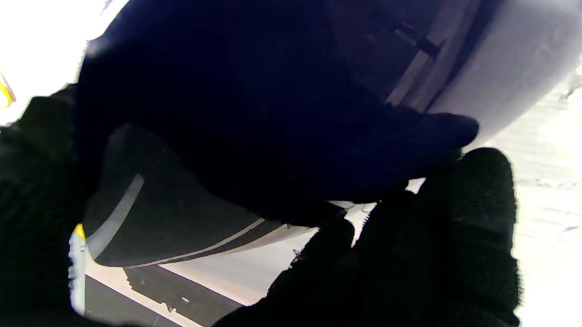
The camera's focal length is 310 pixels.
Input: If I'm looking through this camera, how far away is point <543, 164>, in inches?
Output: 5.2 inches
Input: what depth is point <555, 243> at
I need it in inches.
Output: 6.5 inches
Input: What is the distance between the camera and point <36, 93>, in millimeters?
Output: 226 millimeters
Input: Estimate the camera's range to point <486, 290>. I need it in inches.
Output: 2.6 inches
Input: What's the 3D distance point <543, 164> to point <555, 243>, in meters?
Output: 0.061 meters
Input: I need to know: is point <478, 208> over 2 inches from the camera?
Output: yes
